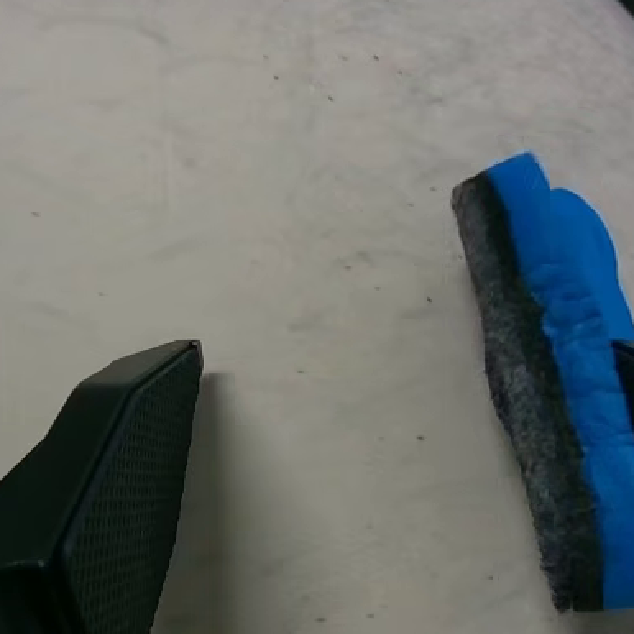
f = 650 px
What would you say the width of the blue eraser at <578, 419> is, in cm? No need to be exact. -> 2
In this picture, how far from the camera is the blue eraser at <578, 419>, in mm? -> 92
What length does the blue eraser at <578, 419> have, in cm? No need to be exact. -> 7
